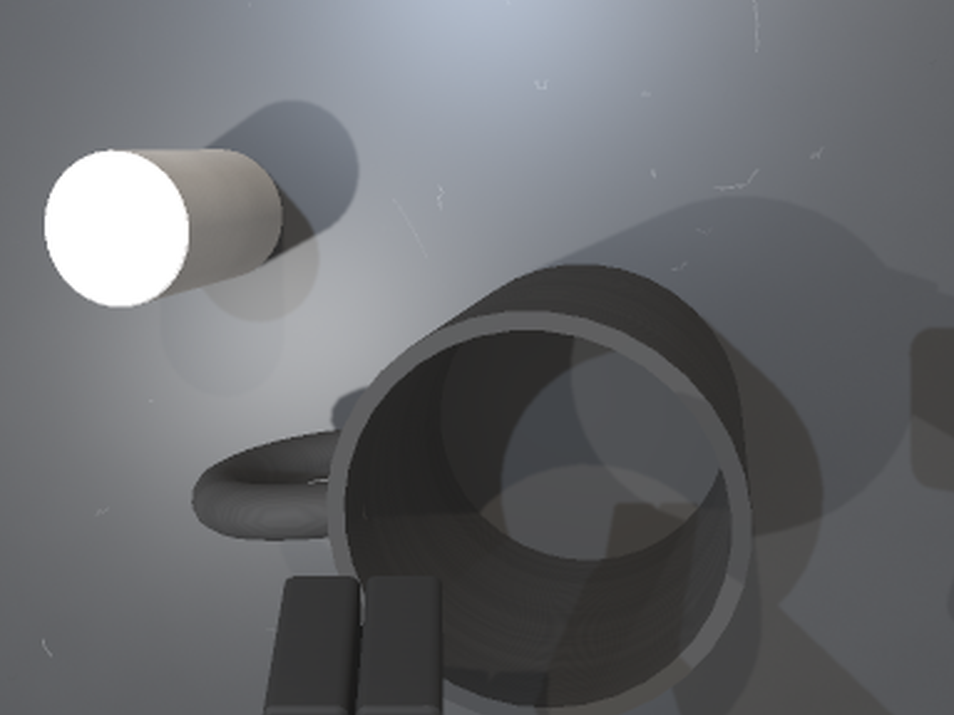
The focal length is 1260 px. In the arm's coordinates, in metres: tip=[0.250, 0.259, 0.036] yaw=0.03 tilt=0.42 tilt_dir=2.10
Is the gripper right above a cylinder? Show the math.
Cylinder: pixel (160, 222)
Where the gripper would land: (528, 404)
Gap right in the picture: about -0.062 m
Gap up in the picture: about 0.042 m
Picture right, in the arm's axes = (cos(yaw), sin(yaw)) = (cos(0.03), sin(0.03)) = (1.000, 0.030)
Picture up, in the arm's axes = (-sin(yaw), cos(yaw)) = (-0.030, 1.000)
Move = gap right * picture right + gap up * picture up = -0.062 * (1.000, 0.030) + 0.042 * (-0.030, 1.000) = (-0.063, 0.040) m
Goal = tip + move = (0.250, 0.259) + (-0.063, 0.040) = (0.187, 0.299) m
Length of the move = sqrt((-0.063)^2 + 0.040^2) = 0.075 m
Lined up (within 0.02 m)? 0.075 >= 0.02, so no
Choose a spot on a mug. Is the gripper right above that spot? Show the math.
Mug: pixel (532, 492)
Where the gripper would land: (528, 404)
Gap right in the picture: about 0.001 m
Gap up in the picture: about -0.020 m
Picture right, in the arm's axes = (cos(yaw), sin(yaw)) = (cos(0.03), sin(0.03)) = (1.000, 0.030)
Picture up, in the arm's axes = (-sin(yaw), cos(yaw)) = (-0.030, 1.000)
Move = gap right * picture right + gap up * picture up = 0.001 * (1.000, 0.030) + (-0.020) * (-0.030, 1.000) = (0.002, -0.020) m
Goal = tip + move = (0.250, 0.259) + (0.002, -0.020) = (0.252, 0.239) m
Length of the move = sqrt(0.002^2 + (-0.020)^2) = 0.02010 m
Lined up (within 0.02 m)? 0.02010 >= 0.02, so no
